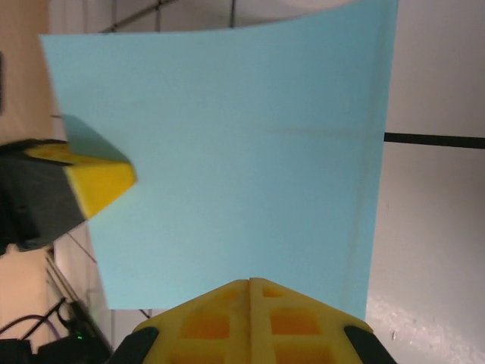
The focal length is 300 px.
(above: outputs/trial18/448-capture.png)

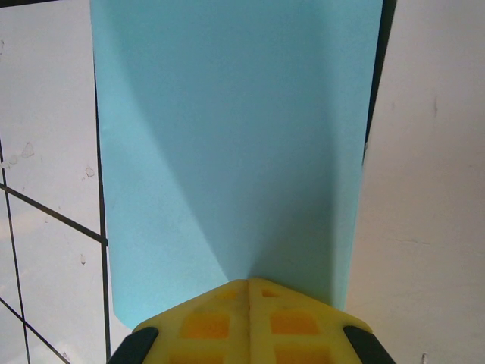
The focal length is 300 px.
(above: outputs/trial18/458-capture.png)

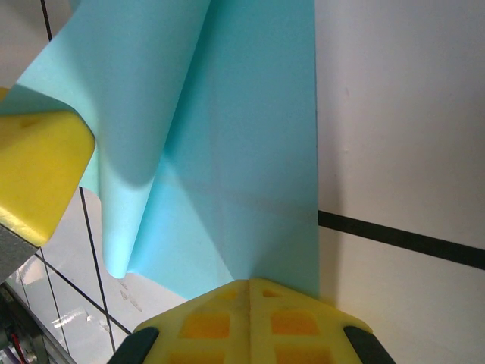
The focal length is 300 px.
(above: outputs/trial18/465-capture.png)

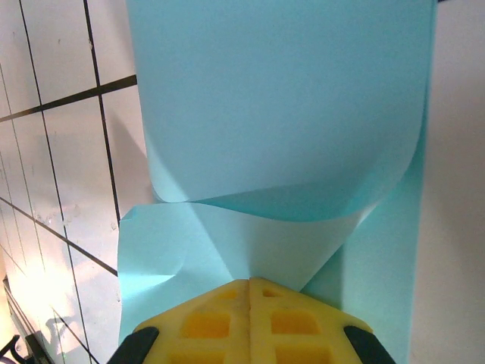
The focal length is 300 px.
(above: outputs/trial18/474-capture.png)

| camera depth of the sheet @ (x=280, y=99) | 7.2 centimetres |
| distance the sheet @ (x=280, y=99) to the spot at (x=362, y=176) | 2.7 centimetres |
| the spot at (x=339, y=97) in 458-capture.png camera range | 6.9 centimetres |
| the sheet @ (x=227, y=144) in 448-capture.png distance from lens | 19.3 centimetres |
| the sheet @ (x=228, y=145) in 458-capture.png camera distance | 8.8 centimetres |
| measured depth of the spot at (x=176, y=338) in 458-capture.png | 6.1 centimetres |
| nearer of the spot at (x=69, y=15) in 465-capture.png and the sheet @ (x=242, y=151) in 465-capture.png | The sheet @ (x=242, y=151) in 465-capture.png |
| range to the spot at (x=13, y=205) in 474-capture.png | 35.9 centimetres |
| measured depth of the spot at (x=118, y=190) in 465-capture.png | 10.1 centimetres |
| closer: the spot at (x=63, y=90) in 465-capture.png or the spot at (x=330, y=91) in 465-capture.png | The spot at (x=330, y=91) in 465-capture.png |
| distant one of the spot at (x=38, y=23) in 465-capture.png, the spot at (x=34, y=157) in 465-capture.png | The spot at (x=38, y=23) in 465-capture.png |
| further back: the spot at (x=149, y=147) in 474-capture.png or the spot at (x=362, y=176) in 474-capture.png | The spot at (x=149, y=147) in 474-capture.png |
